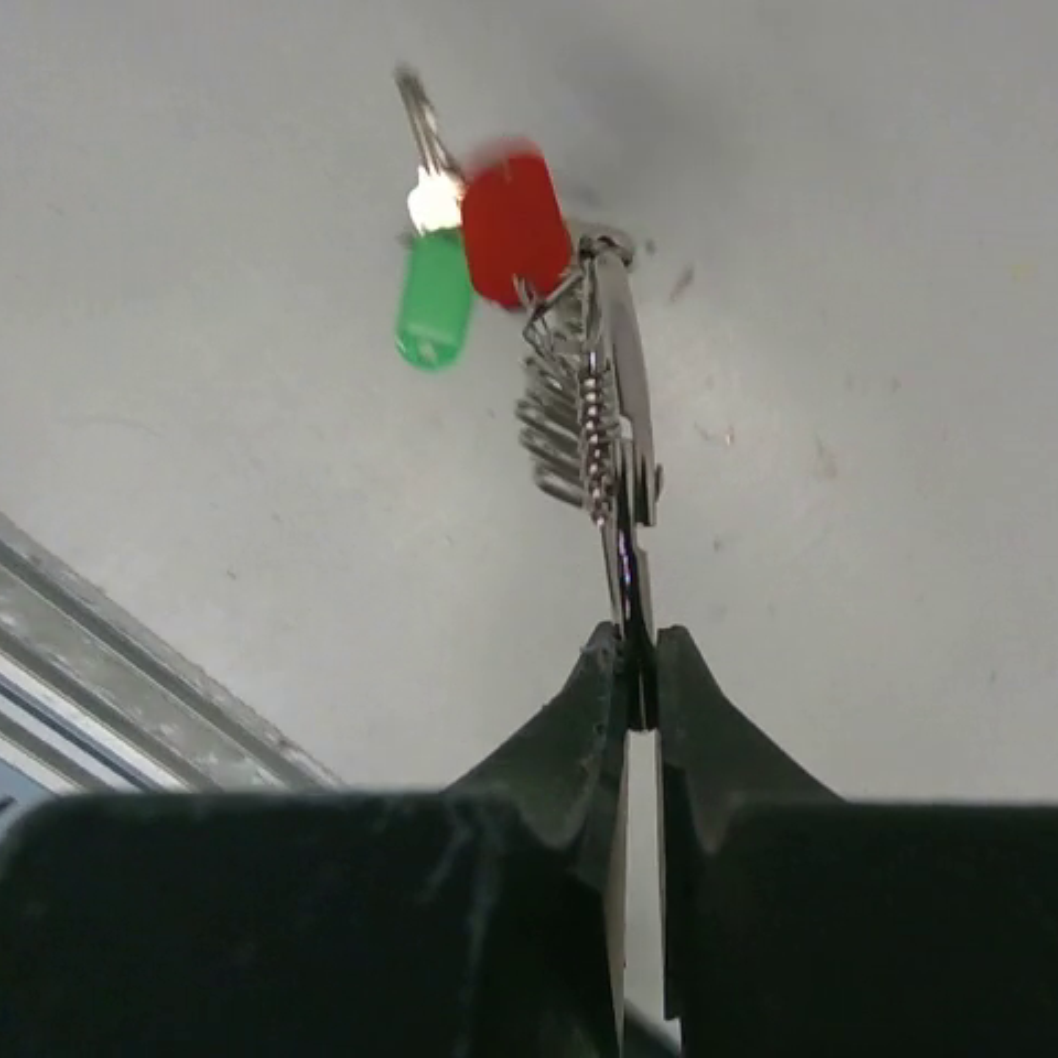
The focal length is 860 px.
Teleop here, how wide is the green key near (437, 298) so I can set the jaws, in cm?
2.3cm
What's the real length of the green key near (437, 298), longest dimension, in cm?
4.6cm
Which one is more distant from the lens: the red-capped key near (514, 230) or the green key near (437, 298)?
the green key
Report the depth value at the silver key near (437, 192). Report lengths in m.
0.270m
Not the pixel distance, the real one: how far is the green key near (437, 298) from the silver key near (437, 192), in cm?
3.3cm
